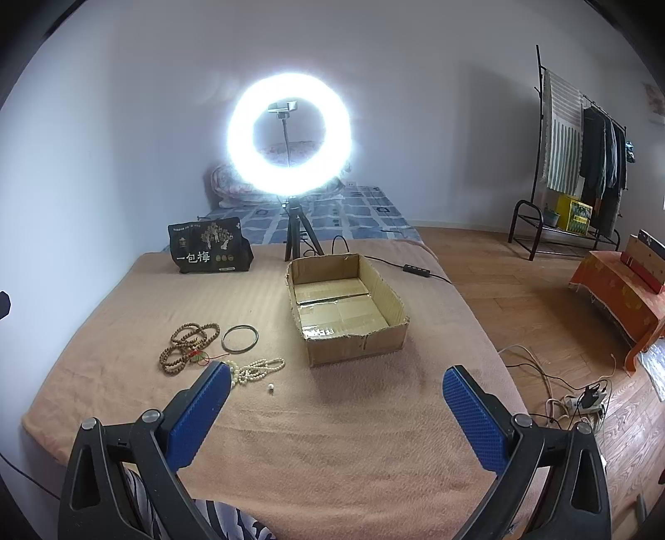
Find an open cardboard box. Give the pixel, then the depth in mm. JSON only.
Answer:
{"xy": [347, 308], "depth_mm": 502}

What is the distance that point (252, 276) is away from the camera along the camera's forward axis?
629 mm

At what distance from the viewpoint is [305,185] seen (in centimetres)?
52.5

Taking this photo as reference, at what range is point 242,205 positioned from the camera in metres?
1.28

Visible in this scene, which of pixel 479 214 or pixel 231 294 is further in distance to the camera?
pixel 479 214

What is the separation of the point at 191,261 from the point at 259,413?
1.643 feet

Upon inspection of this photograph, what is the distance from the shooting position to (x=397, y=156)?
1.61m

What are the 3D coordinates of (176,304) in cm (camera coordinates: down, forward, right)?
(3.8, 52.3, -37.3)

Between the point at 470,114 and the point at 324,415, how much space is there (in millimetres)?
2080

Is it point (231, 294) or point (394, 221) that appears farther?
point (394, 221)

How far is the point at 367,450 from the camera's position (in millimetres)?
268

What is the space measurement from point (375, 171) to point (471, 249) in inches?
33.91

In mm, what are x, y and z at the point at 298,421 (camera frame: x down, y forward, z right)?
(175, 303, -48)

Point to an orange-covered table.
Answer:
(619,287)

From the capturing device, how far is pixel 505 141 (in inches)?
56.93

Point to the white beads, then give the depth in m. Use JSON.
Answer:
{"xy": [258, 370], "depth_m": 0.374}

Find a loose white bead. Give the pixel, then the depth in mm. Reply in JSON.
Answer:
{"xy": [271, 389], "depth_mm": 345}

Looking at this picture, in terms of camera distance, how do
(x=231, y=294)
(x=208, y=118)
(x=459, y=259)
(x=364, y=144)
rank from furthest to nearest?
(x=364, y=144) > (x=459, y=259) > (x=208, y=118) > (x=231, y=294)

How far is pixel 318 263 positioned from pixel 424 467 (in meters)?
0.45

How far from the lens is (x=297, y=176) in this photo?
51.3 cm

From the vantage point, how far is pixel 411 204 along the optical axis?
1805 mm

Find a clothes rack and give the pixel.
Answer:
(582, 158)
